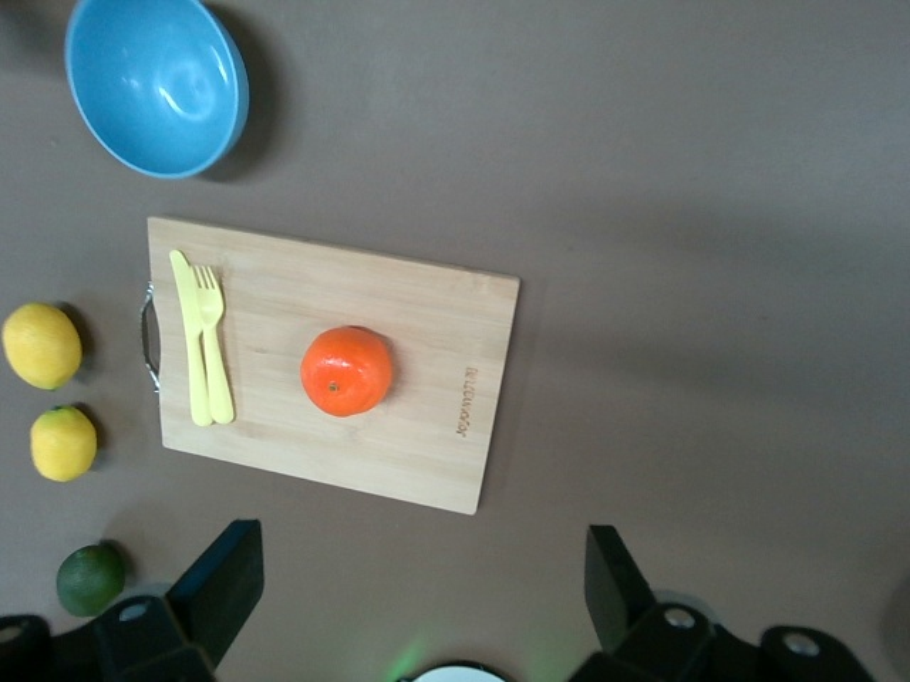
L/R offset from the fingertips to the cutting board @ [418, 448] = 0.03 m left
L/R of the orange @ [346, 368] w.r.t. gripper = left
offset from gripper axis to the pale yellow utensil @ [209, 297] = 0.21 m left, 0.08 m up
end effector to the orange @ [346, 368] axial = 0.28 m
Wrist-cam up/down from the tool axis toward the orange @ [346, 368] = up
